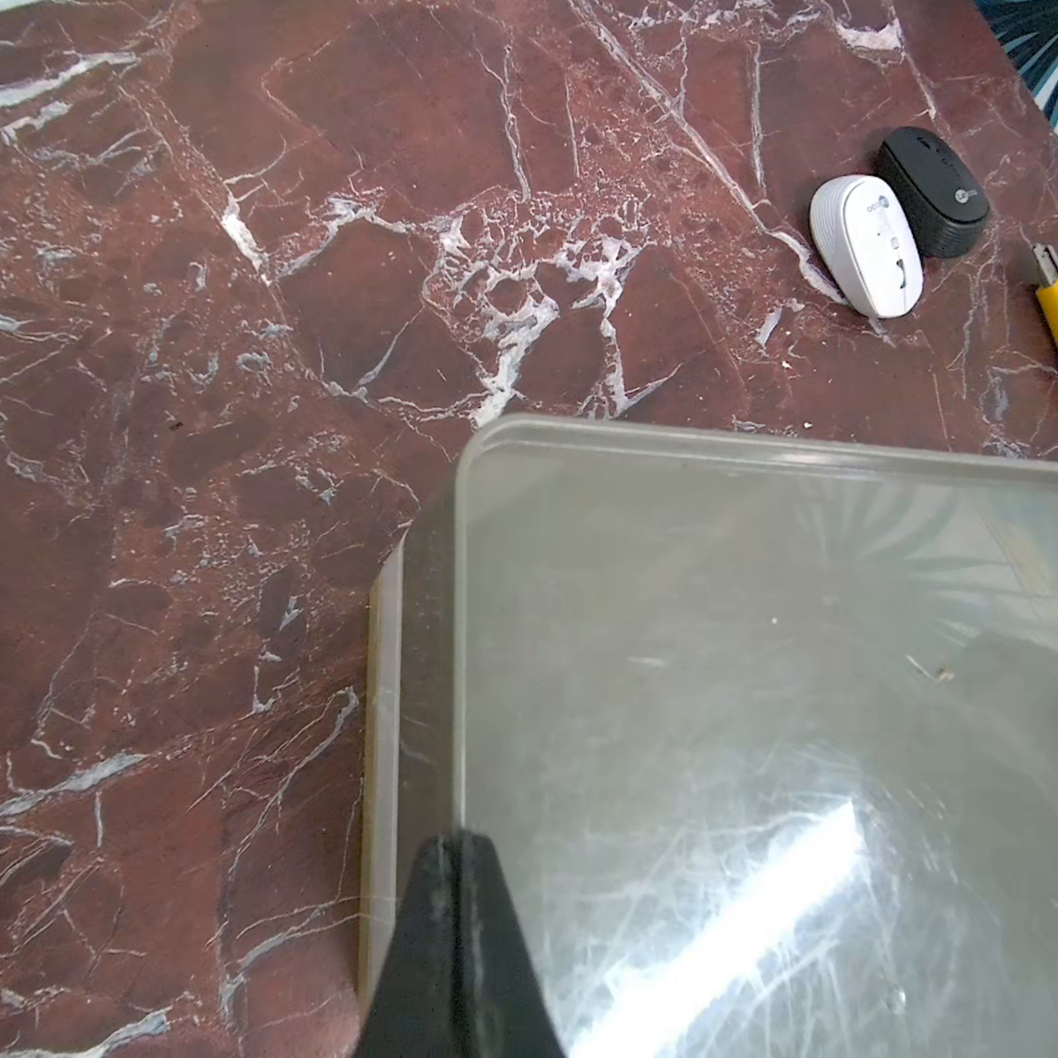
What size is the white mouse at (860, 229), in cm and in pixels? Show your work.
Real size ≈ 9.7 cm
Edges: (837, 178), (899, 316)
Size in pixels = √((899 - 837)² + (316 - 178)²) = 151 px
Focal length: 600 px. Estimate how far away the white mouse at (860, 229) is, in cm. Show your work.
Distance from the camera = focal length · real size / size in pixels = 600 · 9.7 / 151 = 38.5 cm
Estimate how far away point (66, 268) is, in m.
0.308
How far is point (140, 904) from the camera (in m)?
0.267
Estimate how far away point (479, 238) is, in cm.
36.3
